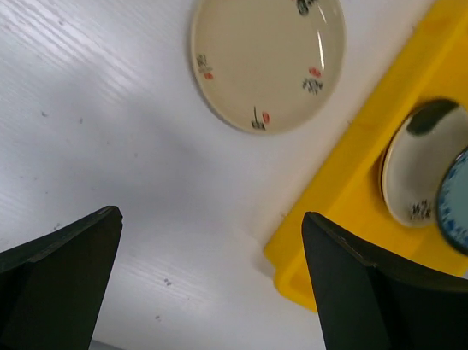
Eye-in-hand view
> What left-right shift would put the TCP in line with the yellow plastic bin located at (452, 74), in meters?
Right: 0.275 m.
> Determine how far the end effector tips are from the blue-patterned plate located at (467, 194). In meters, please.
About 0.326 m.
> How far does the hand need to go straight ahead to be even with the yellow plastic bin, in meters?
About 0.265 m.
